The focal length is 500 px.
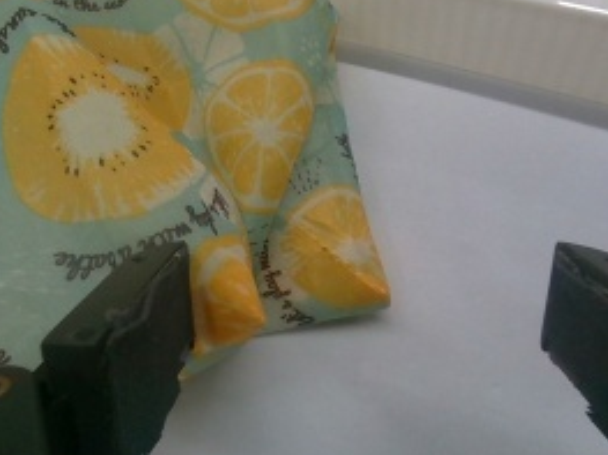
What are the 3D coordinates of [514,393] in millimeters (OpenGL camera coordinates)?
(62, -49, -143)

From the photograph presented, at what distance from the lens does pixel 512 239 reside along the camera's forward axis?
17.5 cm

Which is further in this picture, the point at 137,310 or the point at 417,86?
the point at 417,86

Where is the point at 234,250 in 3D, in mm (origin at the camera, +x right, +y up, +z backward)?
(-16, -6, -121)

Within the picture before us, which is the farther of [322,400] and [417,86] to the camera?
[417,86]

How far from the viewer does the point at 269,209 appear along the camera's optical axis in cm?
16.0

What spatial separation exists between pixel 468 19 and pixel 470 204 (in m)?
0.079

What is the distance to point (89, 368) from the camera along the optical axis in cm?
6.5

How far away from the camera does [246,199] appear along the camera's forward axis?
0.520ft

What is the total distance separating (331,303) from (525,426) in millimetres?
66

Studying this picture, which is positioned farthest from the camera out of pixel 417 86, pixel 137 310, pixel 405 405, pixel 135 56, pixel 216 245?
pixel 417 86

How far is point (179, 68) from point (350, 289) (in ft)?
0.313

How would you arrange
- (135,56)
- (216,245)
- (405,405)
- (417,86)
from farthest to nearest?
1. (417,86)
2. (135,56)
3. (405,405)
4. (216,245)

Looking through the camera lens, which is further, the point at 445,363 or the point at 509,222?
the point at 509,222

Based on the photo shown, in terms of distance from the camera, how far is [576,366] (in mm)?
82

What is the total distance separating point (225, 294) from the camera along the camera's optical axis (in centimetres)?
10.2

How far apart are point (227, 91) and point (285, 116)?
0.86 inches

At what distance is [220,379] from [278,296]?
3.1 cm

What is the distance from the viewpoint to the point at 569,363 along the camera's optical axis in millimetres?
84

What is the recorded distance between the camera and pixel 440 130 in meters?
0.209

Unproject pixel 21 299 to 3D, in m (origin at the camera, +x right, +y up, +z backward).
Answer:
(-0.062, -0.016, -0.112)

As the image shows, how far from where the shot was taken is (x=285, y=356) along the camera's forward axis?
0.156 metres

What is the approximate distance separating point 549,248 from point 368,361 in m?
0.076
